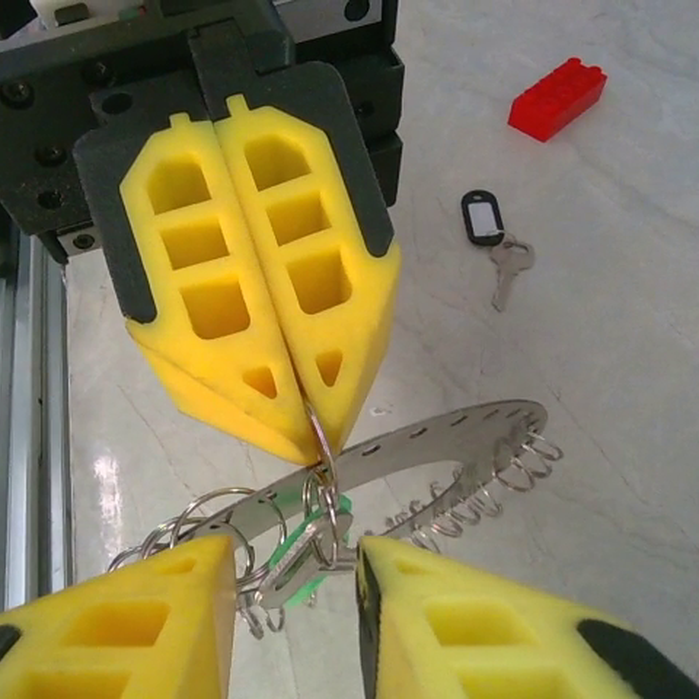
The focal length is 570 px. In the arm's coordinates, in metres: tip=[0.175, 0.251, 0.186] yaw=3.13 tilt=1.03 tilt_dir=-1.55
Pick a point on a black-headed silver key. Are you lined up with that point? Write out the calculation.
Black-headed silver key: pixel (487, 222)
Spot straight below the gripper: (317, 660)
Offset right in the picture ≈ 0.113 m
Offset up in the picture ≈ 0.238 m
Picture right, in the arm's axes = (cos(yaw), sin(yaw)) = (cos(3.13), sin(3.13)) = (-1.000, 0.012)
Picture up, in the arm's axes = (-sin(yaw), cos(yaw)) = (-0.012, -1.000)
Move = offset right × picture right + offset up × picture up = 0.113 × (-1.000, 0.012) + 0.238 × (-0.012, -1.000) = (-0.116, -0.237) m
Goal = tip + move = (0.175, 0.251) + (-0.116, -0.237) = (0.059, 0.014) m
Distance to move = √((-0.116)² + (-0.237)²) = 0.264 m
Lined up (within 0.02 m)? 0.264 ≥ 0.02, so no
